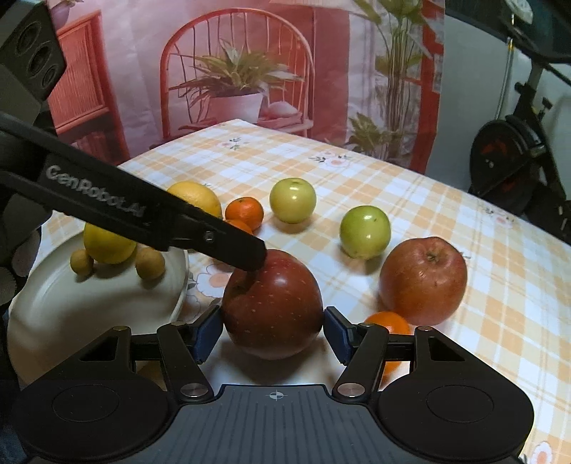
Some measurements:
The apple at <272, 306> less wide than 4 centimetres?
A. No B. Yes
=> A. No
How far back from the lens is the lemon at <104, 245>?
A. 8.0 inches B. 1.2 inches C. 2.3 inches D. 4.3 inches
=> A. 8.0 inches
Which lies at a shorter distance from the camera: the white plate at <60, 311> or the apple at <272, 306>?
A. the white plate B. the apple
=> B. the apple
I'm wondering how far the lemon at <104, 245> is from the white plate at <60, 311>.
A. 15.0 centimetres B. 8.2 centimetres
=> B. 8.2 centimetres
